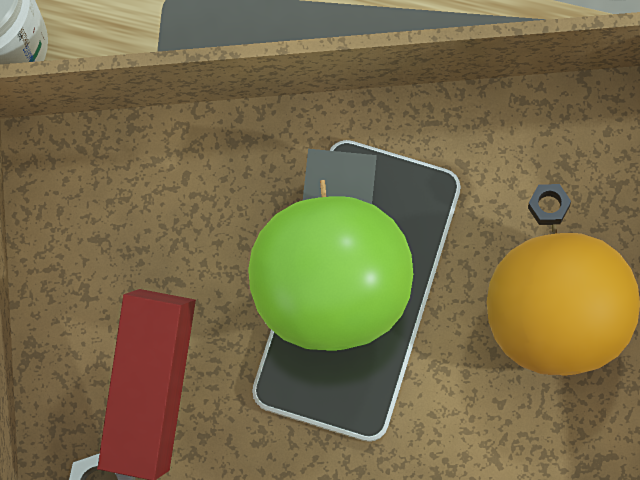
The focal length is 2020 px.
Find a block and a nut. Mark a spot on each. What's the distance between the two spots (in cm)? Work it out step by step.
Block: pixel (146, 384), depth ≈ 102.6 cm
Nut: pixel (553, 193), depth ≈ 106.3 cm
Difference in the image plane ≈ 23.2 cm
Depth difference = 106.3 - 102.6 = 3.7 cm
Total distance = √(difference in the image plane² + depth difference²) = √(23.2² + 3.7²) = 23.5 cm
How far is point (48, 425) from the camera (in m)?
1.084
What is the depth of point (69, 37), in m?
1.136
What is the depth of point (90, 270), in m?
1.103
